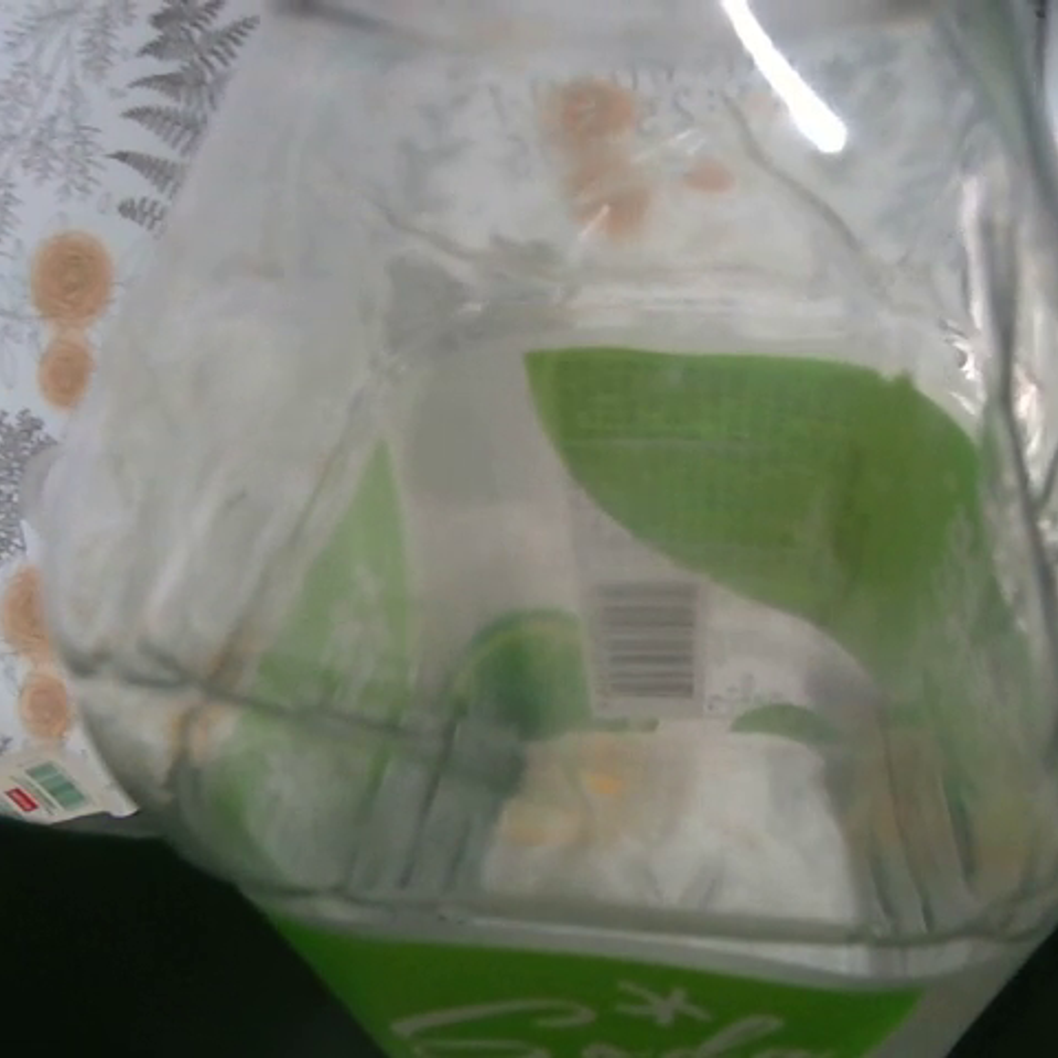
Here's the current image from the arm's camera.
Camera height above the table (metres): 0.334
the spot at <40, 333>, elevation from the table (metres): 0.000
